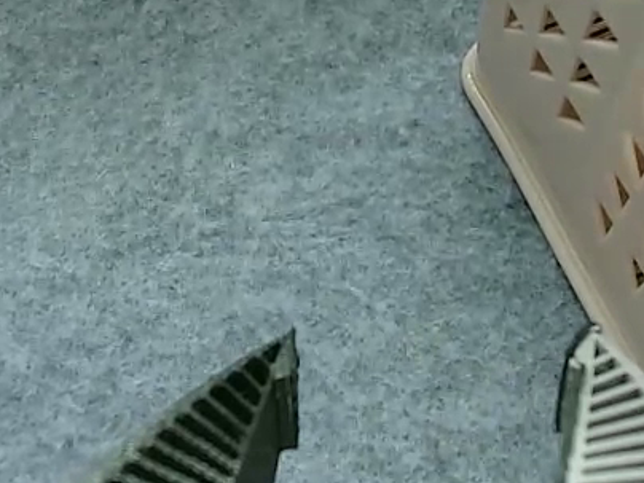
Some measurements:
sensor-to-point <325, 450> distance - 198 mm
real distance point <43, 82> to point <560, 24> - 182 mm
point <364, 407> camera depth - 201 mm
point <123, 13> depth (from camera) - 267 mm
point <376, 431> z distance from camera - 198 mm
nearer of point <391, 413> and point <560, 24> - point <560, 24>
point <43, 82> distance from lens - 259 mm
